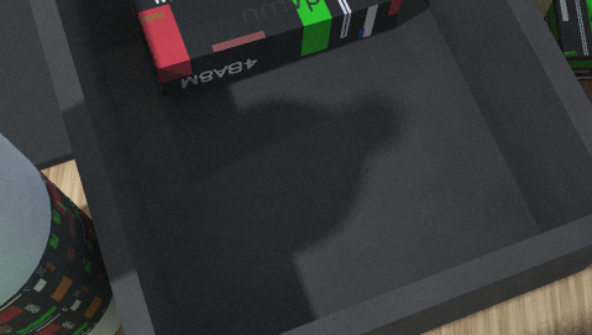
distance camera to the spot at (x=350, y=166) - 0.519 m
the spot at (x=114, y=167) range from camera - 0.433 m
proximity winner the spot at (x=10, y=197) vs the spot at (x=158, y=122) - the spot at (x=10, y=197)
straight-line distance the spot at (x=581, y=223) to the spot at (x=158, y=122) - 0.287 m
lens-to-spot at (x=380, y=93) distance - 0.537 m
